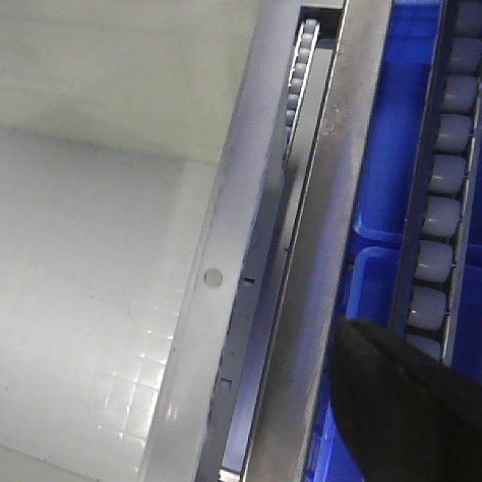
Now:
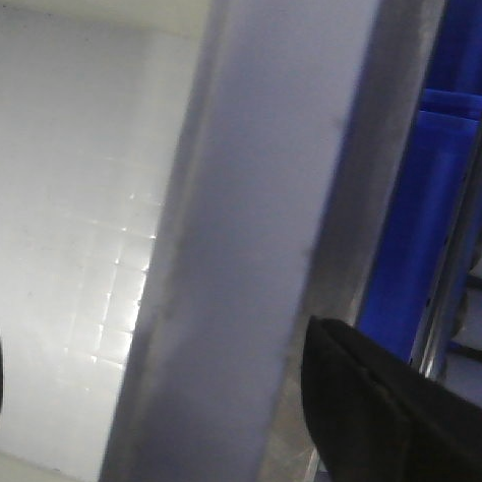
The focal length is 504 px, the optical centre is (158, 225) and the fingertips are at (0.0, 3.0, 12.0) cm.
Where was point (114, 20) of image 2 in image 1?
[161, 154]
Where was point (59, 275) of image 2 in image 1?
[112, 318]
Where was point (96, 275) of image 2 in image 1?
[140, 317]
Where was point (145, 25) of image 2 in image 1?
[181, 157]
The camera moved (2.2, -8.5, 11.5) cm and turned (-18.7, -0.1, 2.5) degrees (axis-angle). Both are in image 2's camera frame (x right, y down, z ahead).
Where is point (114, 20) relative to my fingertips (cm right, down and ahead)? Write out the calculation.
In image 1: (161, 154)
Lens distortion: small
Without the rotation = (161, 154) rotated by (18.7, 0.1, -2.5) degrees = (155, -29)
Shift in y = -29 - 20 = -49 px
Pixels from centre = -29 - 225 = -254 px
Depth = (focal length * move down - pixels from centre * move ahead) / shift = (504 * (-8.5) - (-254) * 11.5) / (-49) = (-4284 - (-2921)) / (-49) = -1363 / (-49) = 27.8 cm
Right of the camera = (x - centre x) * depth / focal length = (114 - 158) * 27.8 / 504 = -2.4 cm
Down from the camera = (y - centre y) * depth / focal length = (20 - 225) * 27.8 / 504 = -11.3 cm
Offset = (right, down, depth) - fingertips = (-2.4, -11.3, 27.8) - (0.0, 3.0, 12.0) = (-2.4, -14.3, 15.8) cm
Between the fingers? no
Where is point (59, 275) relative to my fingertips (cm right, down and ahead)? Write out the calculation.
In image 1: (112, 318)
Lens distortion: small
Without the rotation = (112, 318) rotated by (18.7, 0.1, -2.5) degrees = (114, 154)
Shift in y = 154 - 275 = -121 px
Pixels from centre = 154 - 225 = -71 px
Depth = (focal length * move down - pixels from centre * move ahead) / shift = (504 * (-8.5) - (-71) * 11.5) / (-121) = (-4284 - (-816.5)) / (-121) = -3467.5 / (-121) = 28.7 cm
Right of the camera = (x - centre x) * depth / focal length = (59 - 158) * 28.7 / 504 = -5.6 cm
Down from the camera = (y - centre y) * depth / focal length = (275 - 225) * 28.7 / 504 = 2.8 cm
Offset = (right, down, depth) - fingertips = (-5.6, 2.8, 28.7) - (0.0, 3.0, 12.0) = (-5.6, -0.2, 16.7) cm
Between the fingers? no
